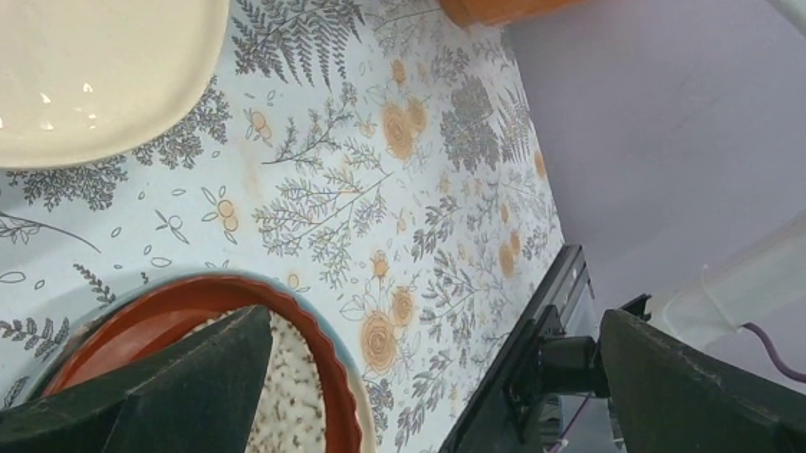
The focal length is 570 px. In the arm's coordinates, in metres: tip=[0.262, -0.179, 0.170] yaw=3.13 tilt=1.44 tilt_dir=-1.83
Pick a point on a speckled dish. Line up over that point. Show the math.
Speckled dish: pixel (171, 309)
Spot straight below the gripper: (94, 372)
Gap right in the image ≈ 0.013 m
Gap up in the image ≈ 0.026 m
Image right, in the arm's axes = (cos(yaw), sin(yaw)) = (cos(3.13), sin(3.13)) = (-1.000, 0.012)
Image up, in the arm's axes = (-sin(yaw), cos(yaw)) = (-0.012, -1.000)
Move = gap right × image right + gap up × image up = 0.013 × (-1.000, 0.012) + 0.026 × (-0.012, -1.000) = (-0.013, -0.026) m
Goal = tip + move = (0.262, -0.179) + (-0.013, -0.026) = (0.249, -0.205) m
Length of the move = √((-0.013)² + (-0.026)²) = 0.029 m
Lined up before moving (within 0.02 m)? 0.029 ≥ 0.02, so no
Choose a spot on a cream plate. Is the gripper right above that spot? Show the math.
Cream plate: pixel (111, 7)
Spot straight below the gripper: (94, 372)
Gap right in the image ≈ -0.053 m (measured in the arm's xy plane; from this camera angle, the point appears right of the landing spot)
Gap up in the image ≈ 0.117 m
Image right, in the arm's axes = (cos(yaw), sin(yaw)) = (cos(3.13), sin(3.13)) = (-1.000, 0.012)
Image up, in the arm's axes = (-sin(yaw), cos(yaw)) = (-0.012, -1.000)
Move = gap right × image right + gap up × image up = -0.053 × (-1.000, 0.012) + 0.117 × (-0.012, -1.000) = (0.052, -0.118) m
Goal = tip + move = (0.262, -0.179) + (0.052, -0.118) = (0.314, -0.297) m
Length of the move = √(0.052² + (-0.118)²) = 0.129 m
Lined up (within 0.02 m)? 0.129 ≥ 0.02, so no
